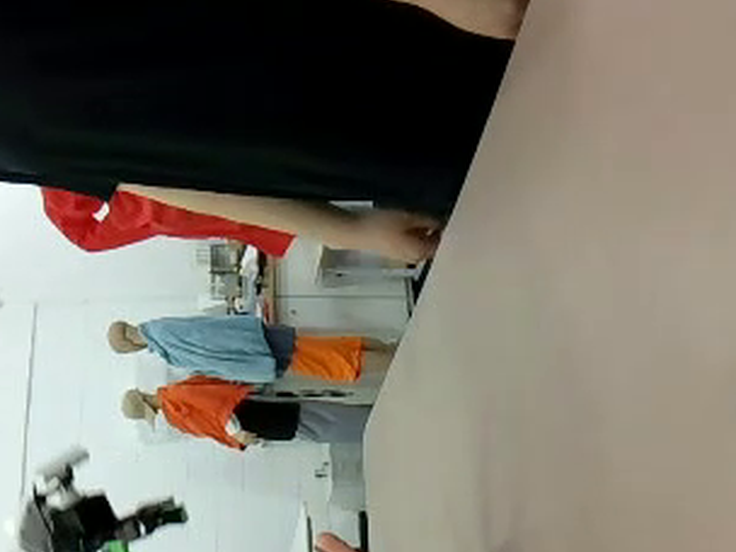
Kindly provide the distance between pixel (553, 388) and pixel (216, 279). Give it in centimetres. 485.2cm
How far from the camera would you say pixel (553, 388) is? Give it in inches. 23.2in
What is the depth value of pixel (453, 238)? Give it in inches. 33.2in
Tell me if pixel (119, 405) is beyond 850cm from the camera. no
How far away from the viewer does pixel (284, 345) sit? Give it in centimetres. 499.5cm
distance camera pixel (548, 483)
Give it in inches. 23.2in
